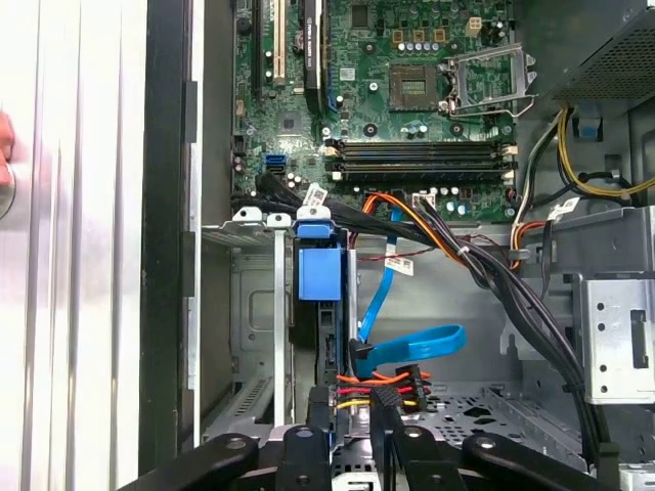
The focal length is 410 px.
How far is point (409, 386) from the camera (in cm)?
21.4
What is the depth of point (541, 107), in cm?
33.8
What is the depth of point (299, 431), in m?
0.12
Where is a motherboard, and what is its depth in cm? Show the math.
Location: (364, 96)
Edges: (234, 110), (511, 110)
Apparent size = 511 − 234 = 277 px
True size ≈ 23.3 cm
Distance from the camera = focal length × true size / apparent size = 410 × 23.3 / 277 = 34.5 cm
